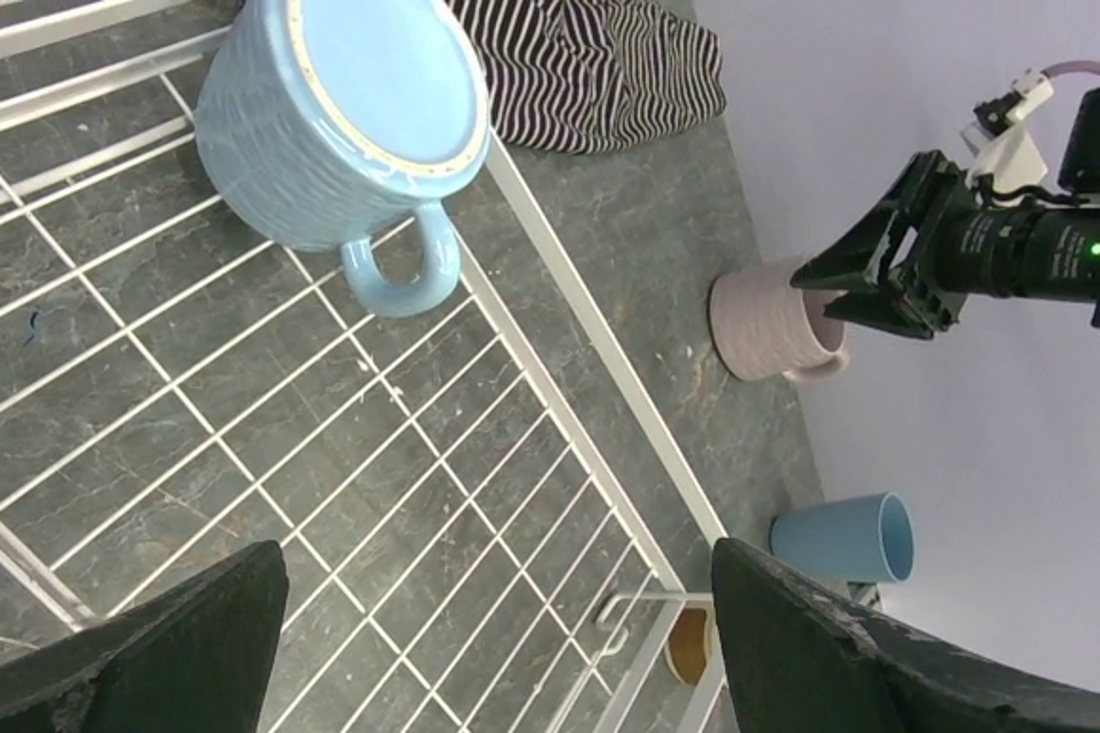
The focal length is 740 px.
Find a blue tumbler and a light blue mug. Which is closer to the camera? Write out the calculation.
Blue tumbler: pixel (858, 540), depth ~ 61.6 cm
Light blue mug: pixel (345, 108), depth ~ 26.1 cm
Comparison: 26.1 < 61.6
Closer: light blue mug
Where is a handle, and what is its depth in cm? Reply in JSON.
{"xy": [394, 302], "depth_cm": 32.8}
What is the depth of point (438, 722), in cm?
40.5
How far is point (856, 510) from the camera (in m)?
0.632
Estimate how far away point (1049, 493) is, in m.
0.690
